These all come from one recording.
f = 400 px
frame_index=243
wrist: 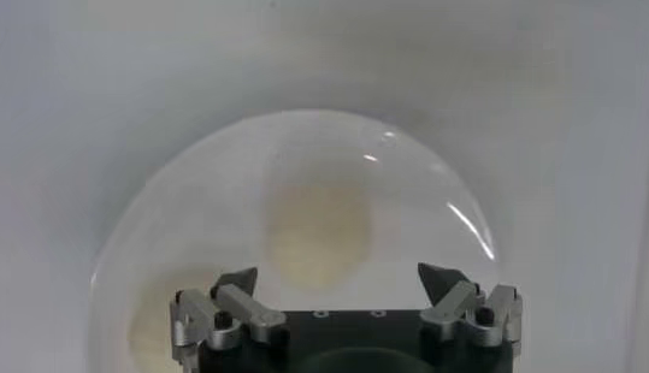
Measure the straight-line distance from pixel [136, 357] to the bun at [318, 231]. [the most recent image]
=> 15.7 cm.
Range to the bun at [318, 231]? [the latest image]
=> 30.4 cm.
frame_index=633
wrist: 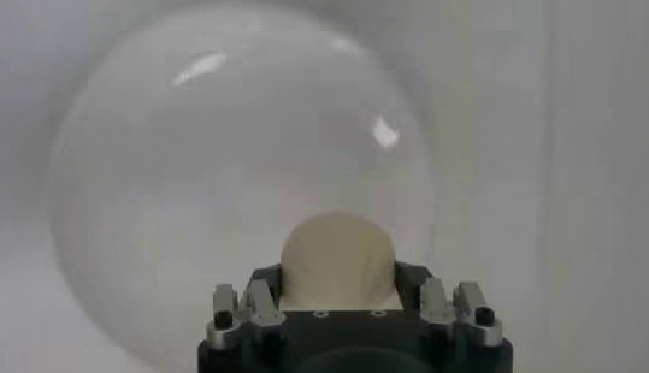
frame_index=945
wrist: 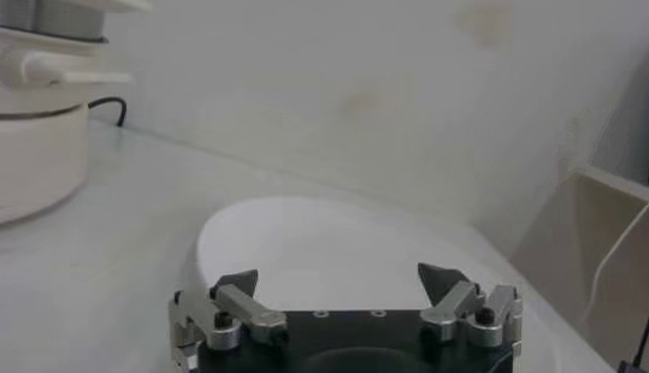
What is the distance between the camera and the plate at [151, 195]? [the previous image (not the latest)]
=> 31.3 cm.
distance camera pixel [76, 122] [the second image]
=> 28.6 cm.
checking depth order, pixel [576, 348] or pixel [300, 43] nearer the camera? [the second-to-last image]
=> Pixel [300, 43].
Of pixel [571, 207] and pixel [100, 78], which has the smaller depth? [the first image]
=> Pixel [100, 78].
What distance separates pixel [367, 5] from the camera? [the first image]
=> 30.9 cm.
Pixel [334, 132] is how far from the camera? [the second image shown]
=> 35.5 cm.
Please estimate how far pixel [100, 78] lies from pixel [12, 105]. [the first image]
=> 5.8 cm.
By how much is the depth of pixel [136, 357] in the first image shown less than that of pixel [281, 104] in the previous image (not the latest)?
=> 5.9 cm.
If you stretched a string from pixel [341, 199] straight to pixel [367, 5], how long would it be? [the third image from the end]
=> 15.3 cm.
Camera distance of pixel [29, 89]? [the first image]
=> 26.4 cm.
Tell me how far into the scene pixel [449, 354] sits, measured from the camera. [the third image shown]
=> 14.0 cm.
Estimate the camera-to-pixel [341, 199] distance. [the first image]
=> 30.3 cm.
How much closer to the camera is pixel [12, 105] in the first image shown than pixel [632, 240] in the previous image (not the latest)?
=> 20.8 cm.
